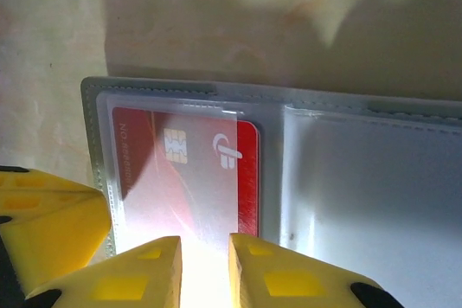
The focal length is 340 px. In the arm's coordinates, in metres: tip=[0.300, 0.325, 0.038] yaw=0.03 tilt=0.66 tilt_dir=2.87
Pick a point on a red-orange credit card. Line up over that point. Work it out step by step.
Red-orange credit card: pixel (188, 166)
Spot straight below the gripper: (238, 221)
Offset right in the picture: about -0.019 m
Offset up in the picture: about 0.015 m
Picture right, in the arm's axes = (cos(yaw), sin(yaw)) = (cos(0.03), sin(0.03)) = (1.000, 0.030)
Picture up, in the arm's axes = (-sin(yaw), cos(yaw)) = (-0.030, 1.000)
Move = offset right * picture right + offset up * picture up = -0.019 * (1.000, 0.030) + 0.015 * (-0.030, 1.000) = (-0.019, 0.014) m
Goal = tip + move = (0.300, 0.325) + (-0.019, 0.014) = (0.281, 0.339) m
Length of the move = sqrt((-0.019)^2 + 0.014^2) = 0.024 m
Lined up to begin with (within 0.02 m)? 0.024 >= 0.02, so no
